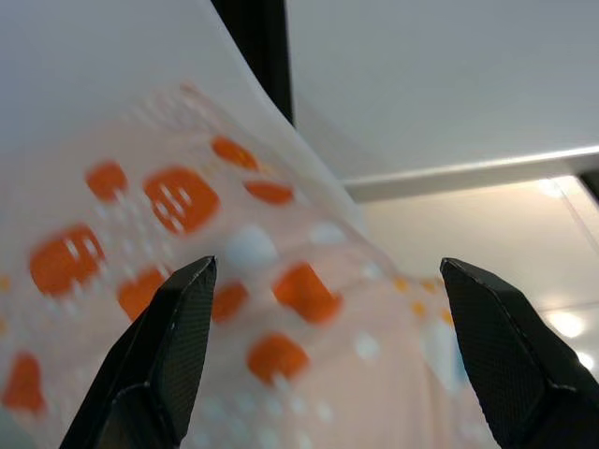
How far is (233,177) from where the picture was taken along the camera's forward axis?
392mm

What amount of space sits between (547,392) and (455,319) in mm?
41

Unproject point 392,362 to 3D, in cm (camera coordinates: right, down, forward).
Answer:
(6.3, 9.7, 25.7)

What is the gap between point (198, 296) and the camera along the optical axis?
95mm

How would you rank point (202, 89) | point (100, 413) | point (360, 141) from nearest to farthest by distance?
point (100, 413), point (202, 89), point (360, 141)

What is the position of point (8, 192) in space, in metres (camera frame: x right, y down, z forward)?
(-0.293, -0.028, 0.380)

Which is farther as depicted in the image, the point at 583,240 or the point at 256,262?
the point at 583,240

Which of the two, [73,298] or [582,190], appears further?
[582,190]

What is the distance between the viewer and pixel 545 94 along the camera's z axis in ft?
2.723

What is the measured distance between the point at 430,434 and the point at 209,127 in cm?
39.6

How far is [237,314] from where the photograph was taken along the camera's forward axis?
0.277 meters

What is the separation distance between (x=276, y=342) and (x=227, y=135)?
0.290 m

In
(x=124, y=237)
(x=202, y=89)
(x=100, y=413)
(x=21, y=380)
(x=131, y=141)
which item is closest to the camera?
(x=100, y=413)

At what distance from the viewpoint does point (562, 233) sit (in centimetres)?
92.9

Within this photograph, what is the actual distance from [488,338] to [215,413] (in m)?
0.199

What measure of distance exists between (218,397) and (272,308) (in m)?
0.070

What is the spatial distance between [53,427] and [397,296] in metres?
0.246

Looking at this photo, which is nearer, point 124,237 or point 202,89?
point 124,237

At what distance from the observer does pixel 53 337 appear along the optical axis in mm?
267

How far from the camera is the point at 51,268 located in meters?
0.298

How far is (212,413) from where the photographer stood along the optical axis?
23.4cm

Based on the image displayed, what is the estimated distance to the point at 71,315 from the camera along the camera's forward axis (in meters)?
0.274

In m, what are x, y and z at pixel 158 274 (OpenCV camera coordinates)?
(-0.113, 0.043, 0.302)
